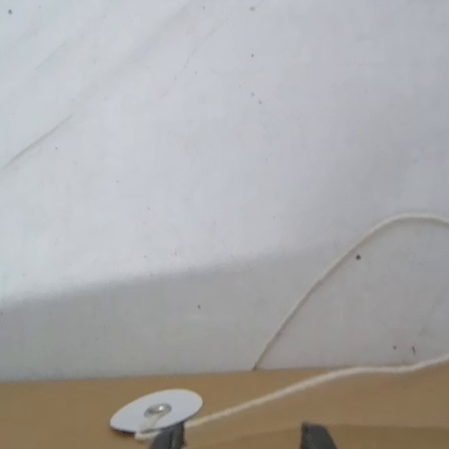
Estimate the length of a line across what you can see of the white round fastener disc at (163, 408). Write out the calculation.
True size ≈ 2.7 cm
Edges: (110, 424), (201, 398)
Size in pixels = √((201 - 110)² + (424 - 398)²) = 95 px
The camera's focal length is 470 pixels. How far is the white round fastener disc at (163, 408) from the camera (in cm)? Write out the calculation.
Depth = focal length × true size / size in pixels = 470 × 2.7 / 95 = 13.4 cm
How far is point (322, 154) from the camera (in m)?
0.154
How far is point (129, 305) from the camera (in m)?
0.164
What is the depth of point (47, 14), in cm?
19.4
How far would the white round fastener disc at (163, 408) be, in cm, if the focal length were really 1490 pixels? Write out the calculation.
Depth = focal length × true size / size in pixels = 1490 × 2.7 / 95 = 42.3 cm
